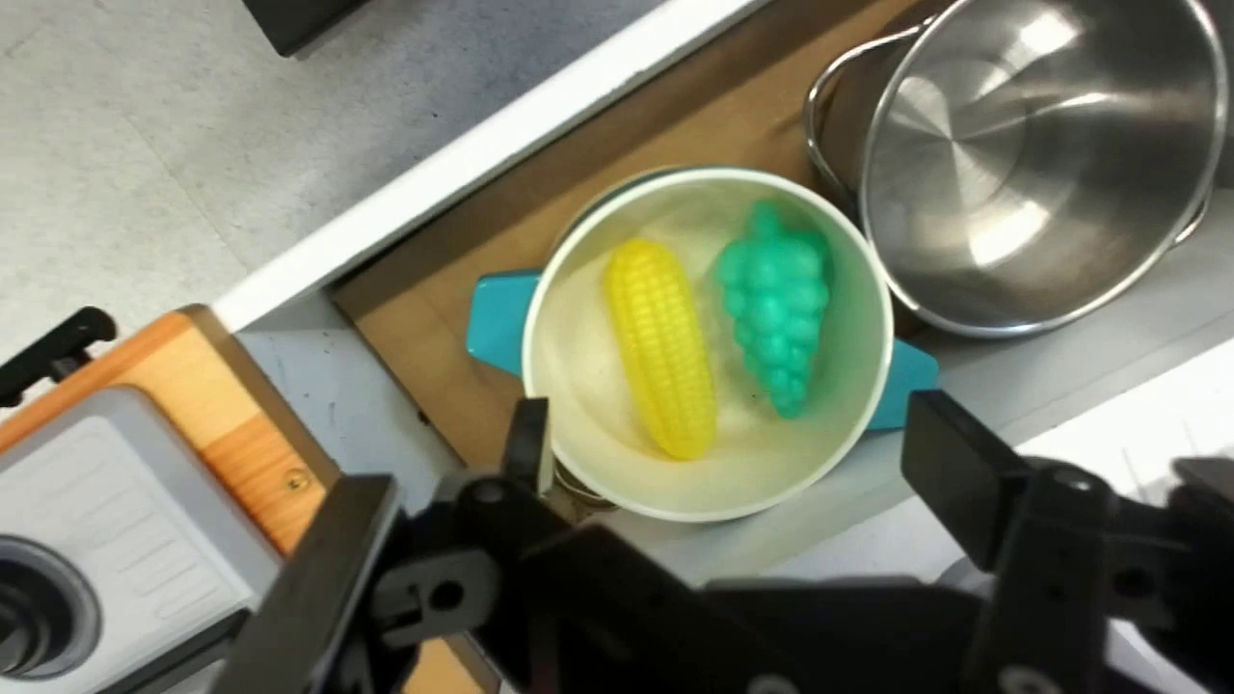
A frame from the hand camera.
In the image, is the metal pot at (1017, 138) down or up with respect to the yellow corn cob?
Up
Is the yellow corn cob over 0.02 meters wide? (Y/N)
Y
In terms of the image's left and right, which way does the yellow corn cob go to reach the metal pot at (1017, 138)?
Right
